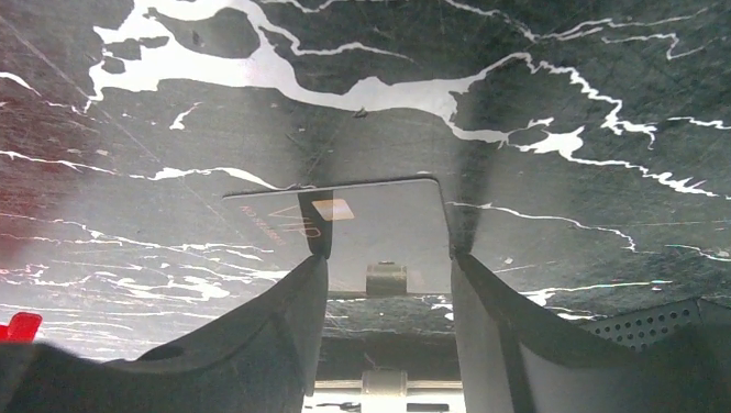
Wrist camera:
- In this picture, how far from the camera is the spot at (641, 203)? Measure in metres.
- 0.113 m
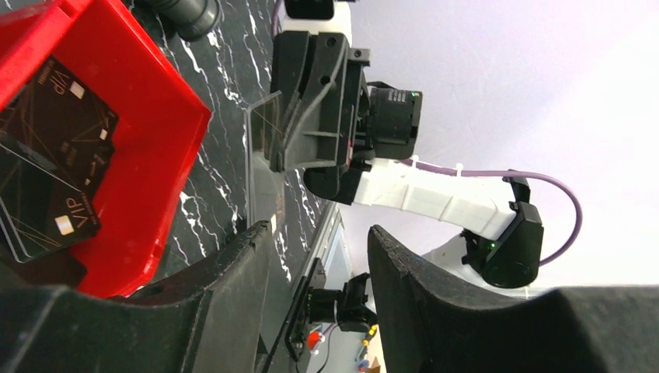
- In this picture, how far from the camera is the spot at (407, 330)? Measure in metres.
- 0.079 m
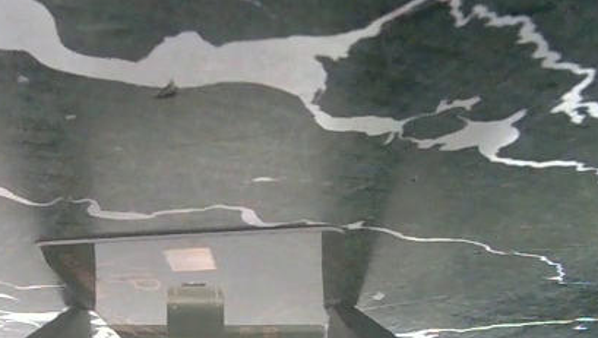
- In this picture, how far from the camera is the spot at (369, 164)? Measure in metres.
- 0.089 m
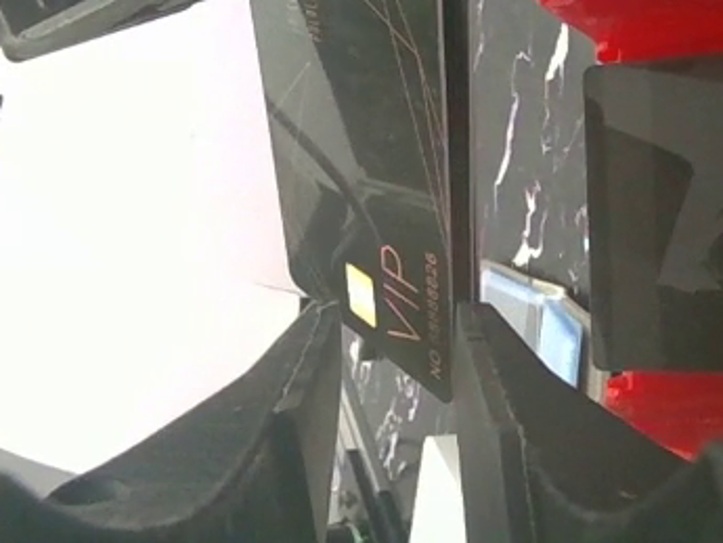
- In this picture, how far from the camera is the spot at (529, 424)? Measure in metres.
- 0.090 m
